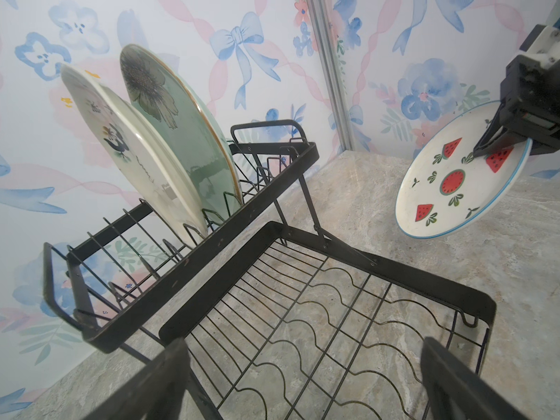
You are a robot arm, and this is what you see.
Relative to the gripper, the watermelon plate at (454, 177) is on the right.
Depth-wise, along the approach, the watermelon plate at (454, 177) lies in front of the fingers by 26.6 cm.
